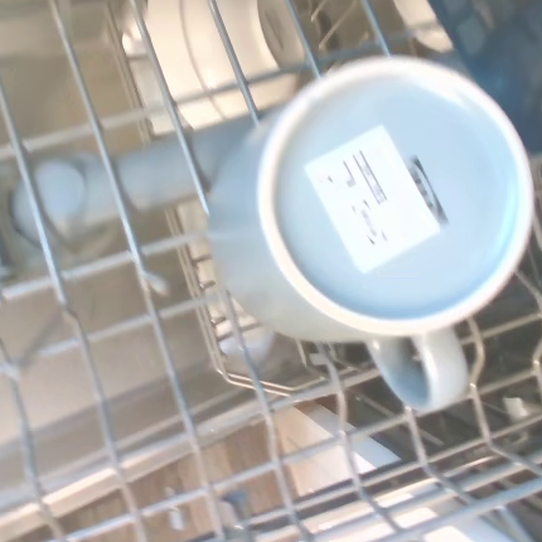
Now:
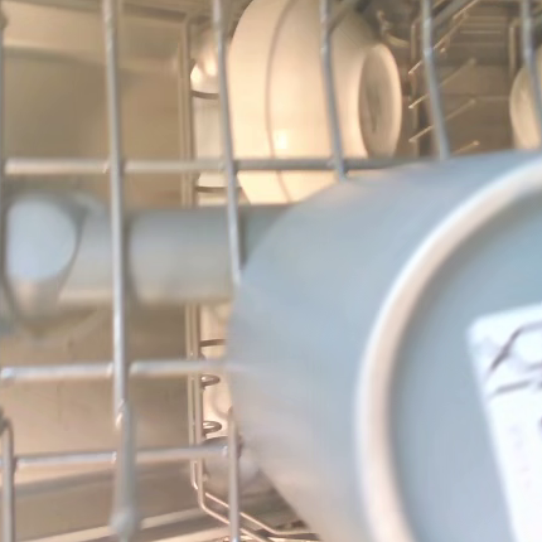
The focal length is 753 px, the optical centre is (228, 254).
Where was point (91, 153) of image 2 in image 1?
[59, 131]
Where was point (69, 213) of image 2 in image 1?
[74, 167]
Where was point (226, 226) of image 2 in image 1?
[179, 147]
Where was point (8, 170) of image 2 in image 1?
[25, 149]
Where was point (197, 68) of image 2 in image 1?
[125, 37]
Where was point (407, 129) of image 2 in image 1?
[313, 37]
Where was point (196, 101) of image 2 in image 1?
[132, 64]
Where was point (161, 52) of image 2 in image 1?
[92, 30]
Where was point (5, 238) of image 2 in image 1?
[38, 193]
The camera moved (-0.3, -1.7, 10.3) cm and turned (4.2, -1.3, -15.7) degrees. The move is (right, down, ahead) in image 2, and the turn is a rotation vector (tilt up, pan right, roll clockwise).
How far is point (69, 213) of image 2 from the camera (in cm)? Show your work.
In image 1: (74, 167)
Lens distortion: small
Corrected for the turn = (74, 167) rotated by (-4.2, 1.3, 15.7) degrees = (114, 187)
Disparity in x = 114 - 69 = 45 px
Pixels from centre = 114 - 228 = -114 px
Depth = (focal length · move right - pixels from centre · move ahead) / disparity = (753 · (-0.3) - (-114) · 10.3) / 45 = (-225.9 - (-1174.2)) / 45 = 948.3 / 45 = 21.1 cm
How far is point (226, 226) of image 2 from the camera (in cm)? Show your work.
In image 1: (179, 147)
Lens distortion: small
Corrected for the turn = (179, 147) rotated by (-4.2, 1.3, 15.7) degrees = (219, 195)
Disparity in y = 195 - 226 = -31 px
Pixels from centre = 195 - 254 = -59 px
Depth = (focal length · move down - pixels from centre · move ahead) / disparity = (753 · (-1.7) - (-59) · 10.3) / (-31) = (-1280.1 - (-607.7)) / (-31) = -672.4 / (-31) = 21.7 cm
